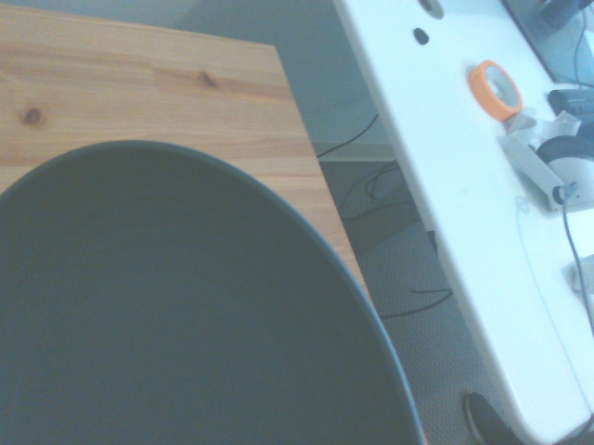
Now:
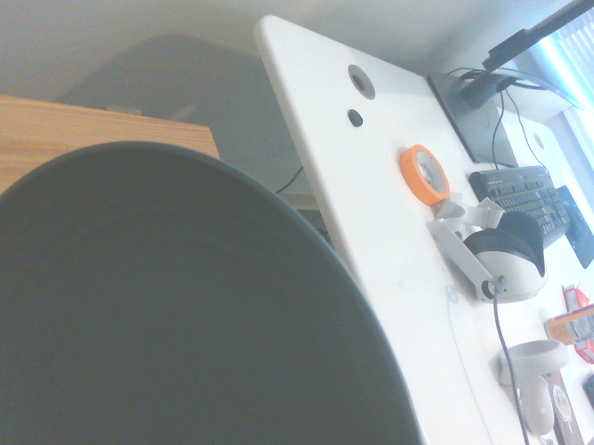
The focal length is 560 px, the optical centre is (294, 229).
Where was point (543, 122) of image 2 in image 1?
out of view
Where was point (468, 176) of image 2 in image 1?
[546, 94]
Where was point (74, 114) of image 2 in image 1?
[155, 33]
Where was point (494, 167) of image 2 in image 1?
[576, 87]
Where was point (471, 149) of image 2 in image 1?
[551, 70]
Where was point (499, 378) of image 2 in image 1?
[572, 284]
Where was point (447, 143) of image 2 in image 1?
[524, 62]
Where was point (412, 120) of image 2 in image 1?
[484, 40]
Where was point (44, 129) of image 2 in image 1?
[130, 45]
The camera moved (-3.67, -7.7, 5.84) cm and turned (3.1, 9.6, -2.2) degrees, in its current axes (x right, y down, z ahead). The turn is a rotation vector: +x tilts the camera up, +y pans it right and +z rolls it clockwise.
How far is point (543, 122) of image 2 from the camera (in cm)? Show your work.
In image 1: out of view, so can't triangulate
Depth ≈ 201.4 cm
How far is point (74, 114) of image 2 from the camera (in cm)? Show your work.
In image 1: (155, 33)
Lens distortion: small
Without the rotation = (155, 33) rotated by (-3.1, -9.6, 2.2) degrees = (61, 49)
Parallax in y = 49 - 114 = -65 px
Pixels from centre = 49 - 229 = -180 px
Depth = (focal length × move down - pixels from centre × move ahead) / parallax = (560 × (-7.7) - (-180) × 5.84) / (-65) = (-4312 - (-1051.2)) / (-65) = -3260.8 / (-65) = 50.2 cm
